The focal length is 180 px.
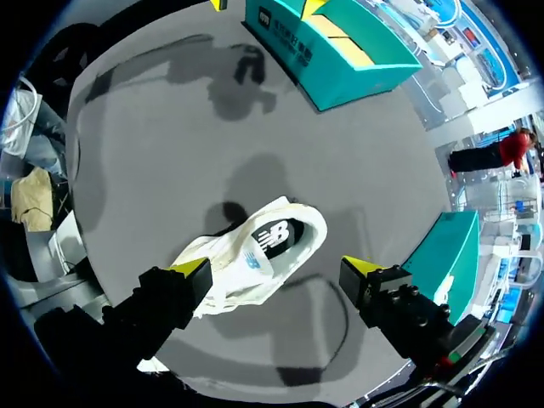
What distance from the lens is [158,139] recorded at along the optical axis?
0.907ft

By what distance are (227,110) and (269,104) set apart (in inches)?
3.17

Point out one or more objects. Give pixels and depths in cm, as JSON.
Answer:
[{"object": "shoe", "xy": [241, 258], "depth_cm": 18.6}]

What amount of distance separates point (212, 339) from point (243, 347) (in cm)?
6.6

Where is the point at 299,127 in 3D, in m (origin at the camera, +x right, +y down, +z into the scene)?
(0.045, -0.130, 0.322)

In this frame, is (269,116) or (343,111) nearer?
(269,116)

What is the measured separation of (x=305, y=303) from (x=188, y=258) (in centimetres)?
22.8

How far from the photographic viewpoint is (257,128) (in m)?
0.309

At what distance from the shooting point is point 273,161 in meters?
0.309

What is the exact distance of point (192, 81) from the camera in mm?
295

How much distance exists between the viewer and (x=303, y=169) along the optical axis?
31.7 centimetres

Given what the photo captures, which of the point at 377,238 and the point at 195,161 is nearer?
the point at 195,161

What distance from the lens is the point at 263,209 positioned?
0.294 meters

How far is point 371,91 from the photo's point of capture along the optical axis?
0.323 m

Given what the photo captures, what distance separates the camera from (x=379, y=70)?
0.708 feet

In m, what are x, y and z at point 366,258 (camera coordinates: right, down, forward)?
(0.190, 0.131, 0.327)

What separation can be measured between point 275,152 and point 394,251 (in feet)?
1.137
